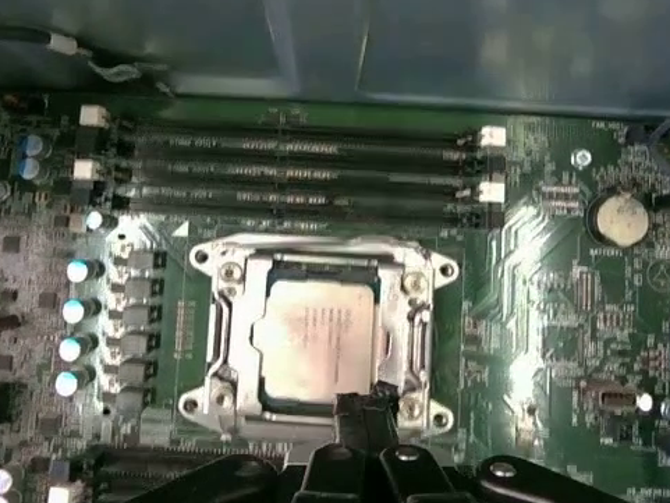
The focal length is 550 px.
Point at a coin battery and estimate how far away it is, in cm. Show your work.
Position in the image: (617, 219)
Edges: (589, 220), (649, 220)
Size in the image = 649 - 589 = 60 px
Actual size ≈ 2.3 cm
Distance from the camera = focal length · actual size / size in the image = 550 · 2.3 / 60 = 21.1 cm
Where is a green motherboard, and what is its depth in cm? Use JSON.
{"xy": [556, 318], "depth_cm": 21.2}
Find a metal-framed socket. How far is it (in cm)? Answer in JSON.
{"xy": [220, 318], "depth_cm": 20.6}
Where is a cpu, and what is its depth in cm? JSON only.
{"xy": [315, 335], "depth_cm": 20.3}
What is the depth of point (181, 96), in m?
0.22
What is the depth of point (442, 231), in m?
0.21
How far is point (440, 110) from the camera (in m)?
0.22
